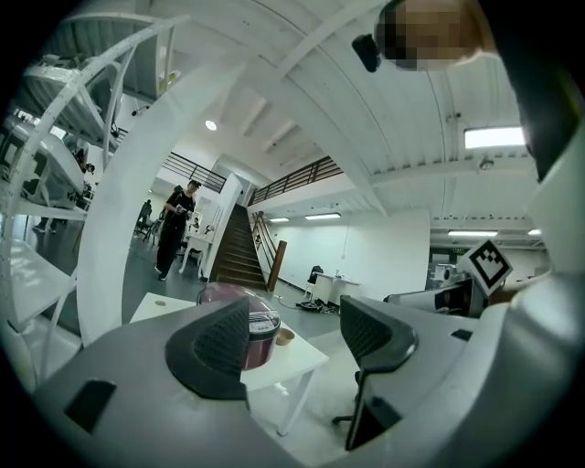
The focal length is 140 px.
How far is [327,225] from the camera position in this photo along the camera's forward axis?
416.3 cm

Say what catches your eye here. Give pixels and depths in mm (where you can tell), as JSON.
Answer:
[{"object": "staircase", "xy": [237, 257]}, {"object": "standing person", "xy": [173, 228], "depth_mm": 1867}]

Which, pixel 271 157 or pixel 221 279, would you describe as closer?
pixel 221 279

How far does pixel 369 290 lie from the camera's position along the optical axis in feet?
8.74

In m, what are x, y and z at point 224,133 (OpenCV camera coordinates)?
(-3.574, -4.939, 5.587)

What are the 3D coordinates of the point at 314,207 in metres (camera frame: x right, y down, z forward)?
(0.584, -0.739, 4.122)

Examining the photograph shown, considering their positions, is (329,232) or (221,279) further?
(329,232)

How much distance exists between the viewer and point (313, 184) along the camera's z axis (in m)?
3.26

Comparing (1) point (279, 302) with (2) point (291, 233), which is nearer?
(1) point (279, 302)

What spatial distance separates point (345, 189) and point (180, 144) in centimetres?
725.9

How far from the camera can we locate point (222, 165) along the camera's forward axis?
620.7 centimetres

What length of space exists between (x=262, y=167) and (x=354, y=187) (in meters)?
6.27

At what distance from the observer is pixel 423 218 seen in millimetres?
2281

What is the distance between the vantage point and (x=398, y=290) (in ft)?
7.36

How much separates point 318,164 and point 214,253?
342.3 centimetres

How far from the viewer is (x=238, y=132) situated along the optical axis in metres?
5.92

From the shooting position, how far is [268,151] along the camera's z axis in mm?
6771

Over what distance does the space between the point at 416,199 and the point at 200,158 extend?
26.509 feet
